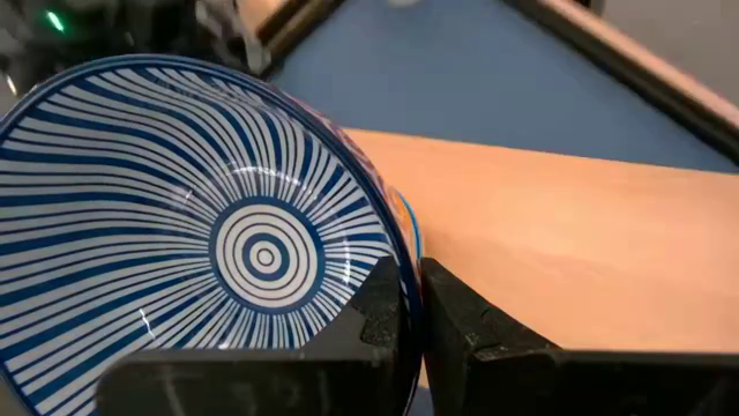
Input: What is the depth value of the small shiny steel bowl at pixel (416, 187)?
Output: The camera can't see the small shiny steel bowl from here.
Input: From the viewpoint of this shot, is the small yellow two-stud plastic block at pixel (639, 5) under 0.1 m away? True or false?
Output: I don't see any small yellow two-stud plastic block in this image.
